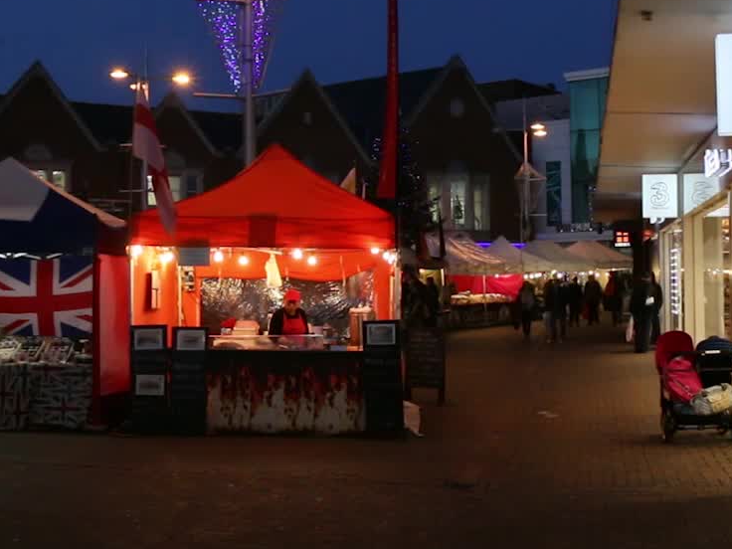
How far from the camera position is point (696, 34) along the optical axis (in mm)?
9826

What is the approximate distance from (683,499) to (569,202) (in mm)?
49662

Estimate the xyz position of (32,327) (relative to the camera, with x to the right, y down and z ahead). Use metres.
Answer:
(-3.99, 0.64, 13.34)

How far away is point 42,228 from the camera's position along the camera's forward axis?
12745 millimetres

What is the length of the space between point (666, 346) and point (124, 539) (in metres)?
6.67

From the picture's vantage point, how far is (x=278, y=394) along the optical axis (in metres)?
12.5

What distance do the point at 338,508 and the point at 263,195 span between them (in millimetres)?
5486

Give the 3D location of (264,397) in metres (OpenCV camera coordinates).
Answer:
(-1.15, 1.38, 12.48)

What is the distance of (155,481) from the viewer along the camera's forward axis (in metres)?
9.70

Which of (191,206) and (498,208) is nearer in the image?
(191,206)

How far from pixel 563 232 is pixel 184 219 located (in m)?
45.6

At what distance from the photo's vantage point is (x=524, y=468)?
10409mm

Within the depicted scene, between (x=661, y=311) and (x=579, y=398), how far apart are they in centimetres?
1162

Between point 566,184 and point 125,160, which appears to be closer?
point 125,160

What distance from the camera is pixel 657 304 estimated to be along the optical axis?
2401cm

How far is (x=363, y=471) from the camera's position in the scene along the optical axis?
33.5 ft

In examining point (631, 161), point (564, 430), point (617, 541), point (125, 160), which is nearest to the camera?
point (617, 541)

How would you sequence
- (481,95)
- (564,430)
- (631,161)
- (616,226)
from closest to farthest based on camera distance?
(564,430), (631,161), (616,226), (481,95)

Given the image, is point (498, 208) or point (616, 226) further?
point (498, 208)

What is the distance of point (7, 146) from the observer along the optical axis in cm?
4422

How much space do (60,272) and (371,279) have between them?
4705mm

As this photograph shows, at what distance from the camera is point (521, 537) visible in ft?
24.9

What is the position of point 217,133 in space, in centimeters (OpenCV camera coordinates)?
(-681, -645, 5088)
